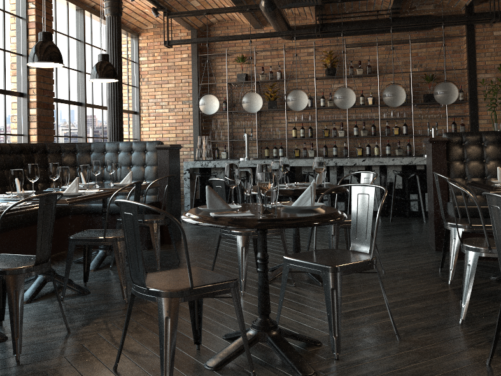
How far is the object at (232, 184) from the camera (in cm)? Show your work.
Edges: (232, 163), (232, 203)
True span ≈ 22.5 cm
Span in the image = 203 - 163 = 40 px
Focal length ≈ 560 px
Distance from the camera = focal length × true span / span in the image = 560 × 22.5 / 40 = 315.0 cm
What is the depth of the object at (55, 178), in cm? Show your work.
Edges: (53, 162), (54, 191)
True span ≈ 23.3 cm
Span in the image = √((54 - 53)² + (191 - 162)²) = 29 px
Distance from the camera = focal length × true span / span in the image = 560 × 23.3 / 29 = 449.9 cm
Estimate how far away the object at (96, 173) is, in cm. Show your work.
Edges: (97, 160), (96, 188)
True span ≈ 26.8 cm
Span in the image = √((97 - 96)² + (188 - 160)²) = 28 px
Distance from the camera = focal length × true span / span in the image = 560 × 26.8 / 28 = 536.0 cm
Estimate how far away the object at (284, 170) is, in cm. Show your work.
Edges: (284, 157), (284, 183)
True span ≈ 23.0 cm
Span in the image = 183 - 157 = 26 px
Distance from the camera = focal length × true span / span in the image = 560 × 23.0 / 26 = 495.4 cm
